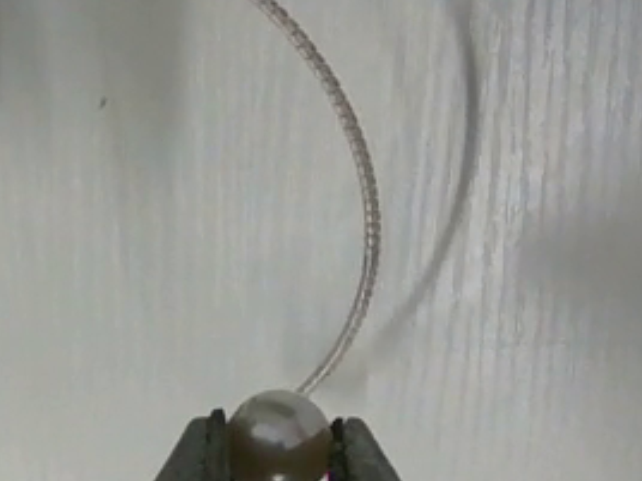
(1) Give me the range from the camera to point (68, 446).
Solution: 0.257 m.
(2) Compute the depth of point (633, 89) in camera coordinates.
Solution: 0.167 m.
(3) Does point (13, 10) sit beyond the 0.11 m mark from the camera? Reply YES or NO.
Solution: YES.
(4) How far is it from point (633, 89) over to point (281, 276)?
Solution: 0.079 m.
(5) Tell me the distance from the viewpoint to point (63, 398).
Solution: 0.255 m.
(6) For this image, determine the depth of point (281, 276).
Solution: 0.211 m.
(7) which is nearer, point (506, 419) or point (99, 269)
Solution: Point (506, 419).
